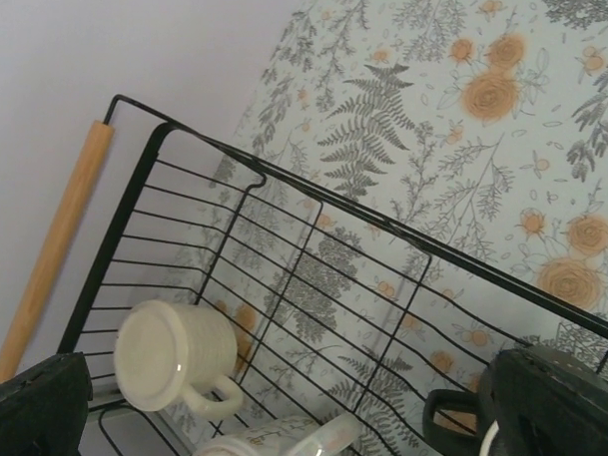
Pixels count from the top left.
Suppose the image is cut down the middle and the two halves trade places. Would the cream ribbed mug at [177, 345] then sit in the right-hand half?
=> yes
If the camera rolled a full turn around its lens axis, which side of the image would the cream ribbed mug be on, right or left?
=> left
